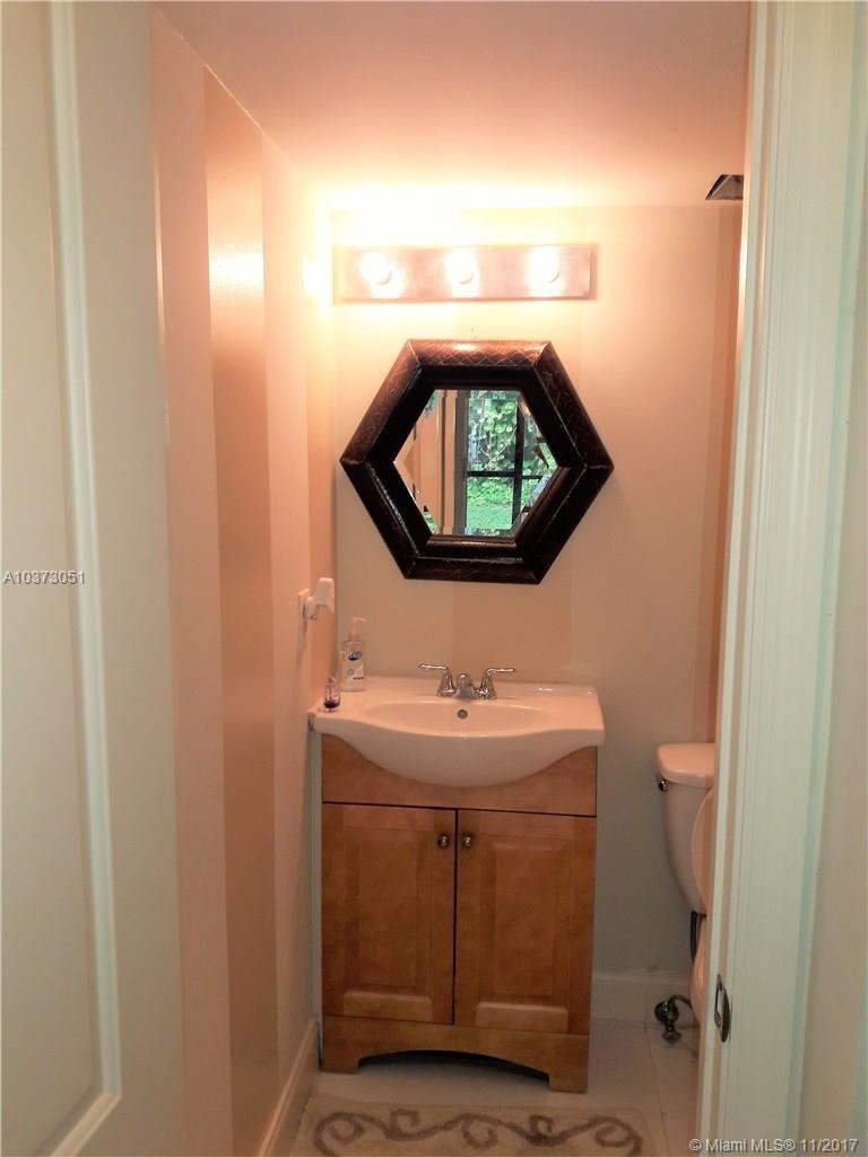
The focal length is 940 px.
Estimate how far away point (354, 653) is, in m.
2.213
